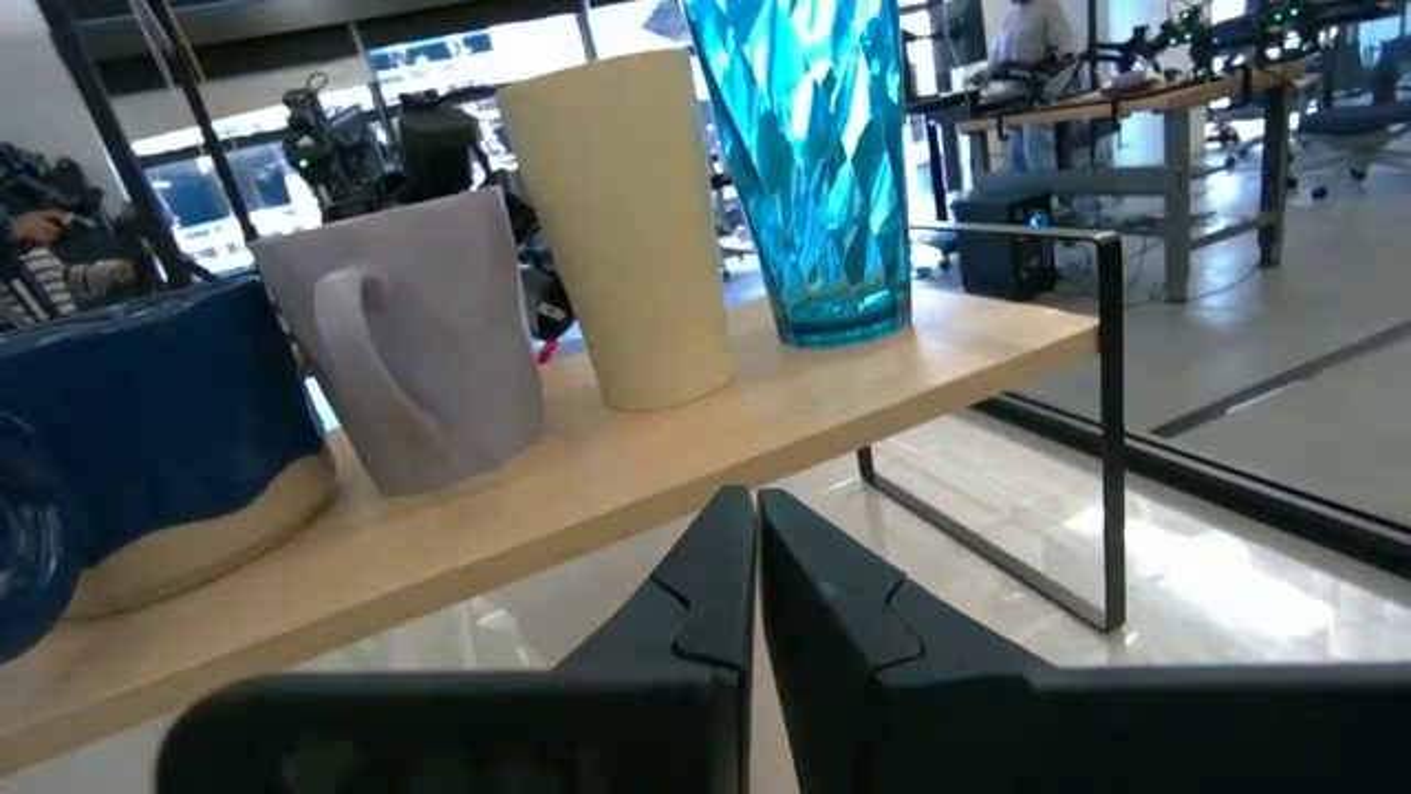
[request] At what distance from the camera does the teal tumbler appear? No need to be exact.
[reply] 0.27 m
[request] What is the distance between the black frame rail @ x=1105, y=616 and the dark blue mug @ x=164, y=453, measured point to point? No need to be exact.
[reply] 0.38 m
[request] Looking at the picture, what's the actual width of the cup @ x=393, y=283? No need to be exact.
[reply] 0.07 m
[request] Can you tell how far the dark blue mug is from the camera? No need to be exact.
[reply] 0.22 m
